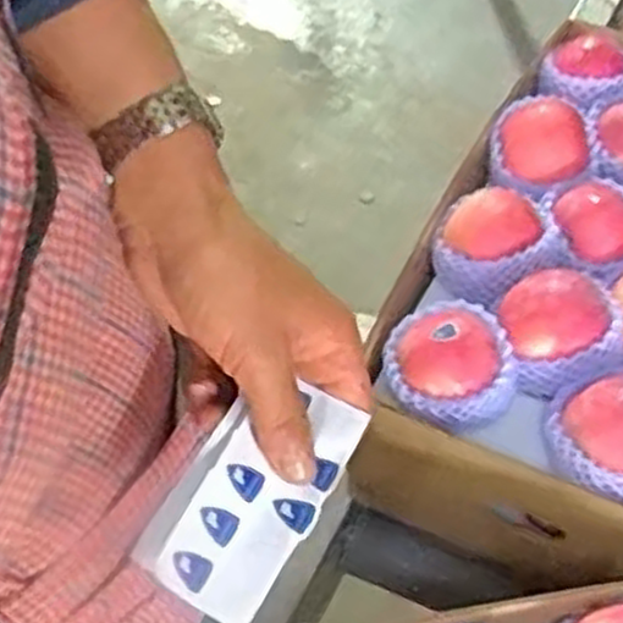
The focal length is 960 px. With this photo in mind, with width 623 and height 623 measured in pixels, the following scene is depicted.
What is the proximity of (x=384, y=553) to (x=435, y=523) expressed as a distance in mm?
59

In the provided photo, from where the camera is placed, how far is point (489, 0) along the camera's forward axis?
1979 mm

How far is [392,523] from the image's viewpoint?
81.0cm

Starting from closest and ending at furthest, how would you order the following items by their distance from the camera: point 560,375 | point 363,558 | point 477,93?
point 560,375
point 363,558
point 477,93

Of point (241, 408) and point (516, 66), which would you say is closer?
point (241, 408)

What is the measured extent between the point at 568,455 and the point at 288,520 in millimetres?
335

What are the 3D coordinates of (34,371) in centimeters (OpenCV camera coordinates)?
(-8.7, 1.9, 30.8)

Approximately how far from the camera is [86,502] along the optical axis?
1.259ft

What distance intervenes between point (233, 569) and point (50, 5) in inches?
8.37

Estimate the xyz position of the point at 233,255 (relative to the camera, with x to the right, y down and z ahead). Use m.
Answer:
(-0.028, -0.020, 0.352)

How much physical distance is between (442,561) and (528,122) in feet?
1.272

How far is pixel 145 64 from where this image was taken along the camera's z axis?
35.4 centimetres

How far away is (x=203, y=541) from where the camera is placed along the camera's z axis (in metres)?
0.363

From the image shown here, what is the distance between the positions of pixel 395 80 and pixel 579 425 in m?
1.339

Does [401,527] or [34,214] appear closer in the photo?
[34,214]

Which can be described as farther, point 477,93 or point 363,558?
point 477,93

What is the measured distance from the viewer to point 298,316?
1.210 feet

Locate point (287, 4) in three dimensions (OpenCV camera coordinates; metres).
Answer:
(-0.047, -0.637, 2.034)

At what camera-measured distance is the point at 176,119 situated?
0.354 metres

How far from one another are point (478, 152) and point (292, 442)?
1.739 ft

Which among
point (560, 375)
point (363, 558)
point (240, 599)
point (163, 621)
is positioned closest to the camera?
point (240, 599)

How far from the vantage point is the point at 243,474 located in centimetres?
37.7

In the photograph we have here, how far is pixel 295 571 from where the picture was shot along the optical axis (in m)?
0.806
